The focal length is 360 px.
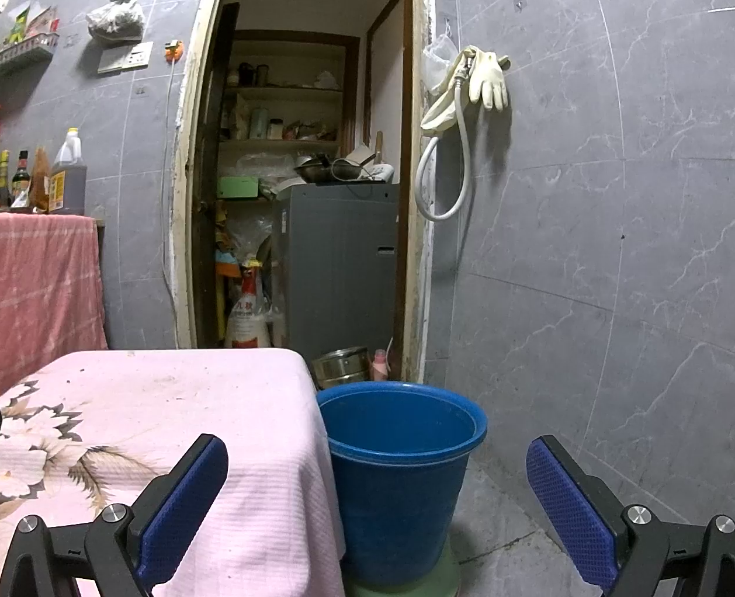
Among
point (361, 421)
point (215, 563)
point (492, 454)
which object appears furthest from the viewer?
point (492, 454)

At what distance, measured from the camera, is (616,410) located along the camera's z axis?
1.766ft

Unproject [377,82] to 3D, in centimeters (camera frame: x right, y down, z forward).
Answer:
(5.5, -128.0, 184.2)

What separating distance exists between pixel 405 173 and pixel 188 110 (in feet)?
2.314

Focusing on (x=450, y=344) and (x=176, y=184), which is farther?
(x=450, y=344)

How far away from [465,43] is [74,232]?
124.9 cm

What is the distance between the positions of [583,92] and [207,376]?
0.876 m

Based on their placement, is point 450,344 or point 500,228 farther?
point 450,344

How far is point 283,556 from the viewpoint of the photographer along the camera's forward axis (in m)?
0.209

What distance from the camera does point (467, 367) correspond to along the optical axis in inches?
42.16

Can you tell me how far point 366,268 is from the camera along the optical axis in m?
1.457

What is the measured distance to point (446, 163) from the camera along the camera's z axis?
103.8 cm

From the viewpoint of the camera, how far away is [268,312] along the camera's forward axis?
191.0 centimetres

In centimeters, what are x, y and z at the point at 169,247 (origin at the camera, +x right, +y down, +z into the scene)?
(-53.6, -15.0, 86.9)

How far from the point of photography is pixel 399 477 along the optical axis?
0.379 m

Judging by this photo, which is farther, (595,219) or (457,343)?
(457,343)

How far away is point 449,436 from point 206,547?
1.441 ft

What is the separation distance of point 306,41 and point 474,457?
251.9 cm

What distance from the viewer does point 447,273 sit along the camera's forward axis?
3.700 feet

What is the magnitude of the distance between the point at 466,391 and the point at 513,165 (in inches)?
27.02

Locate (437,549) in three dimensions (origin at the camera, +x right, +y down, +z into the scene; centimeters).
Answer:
(11.2, 39.7, 46.2)

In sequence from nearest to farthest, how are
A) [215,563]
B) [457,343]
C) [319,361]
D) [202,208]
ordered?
[215,563], [457,343], [319,361], [202,208]

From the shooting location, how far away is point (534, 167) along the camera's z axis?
75.8cm
